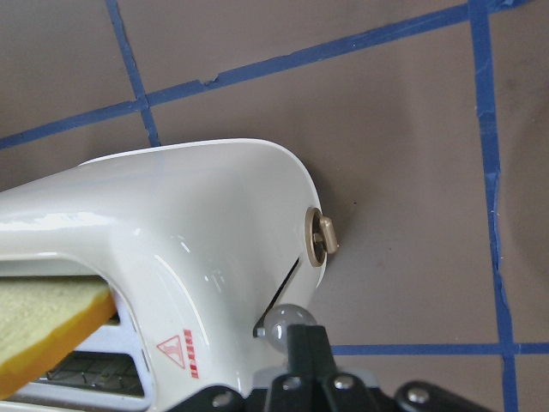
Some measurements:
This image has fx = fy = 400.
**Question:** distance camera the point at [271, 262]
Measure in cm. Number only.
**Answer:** 20.3

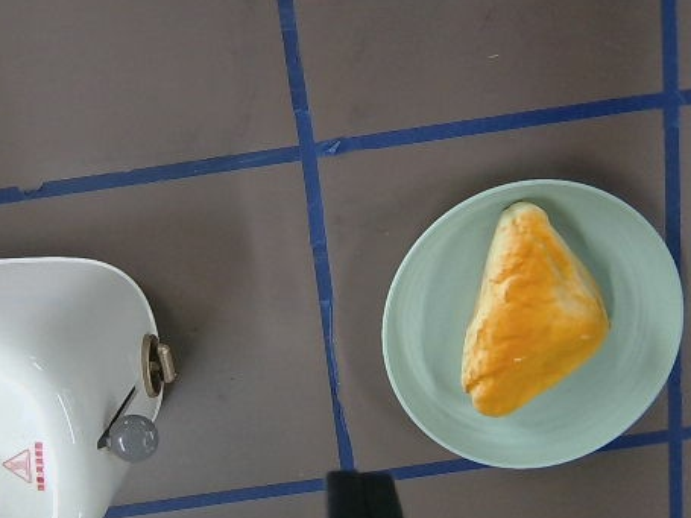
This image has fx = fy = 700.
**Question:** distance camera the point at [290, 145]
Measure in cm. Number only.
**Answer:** 45.6

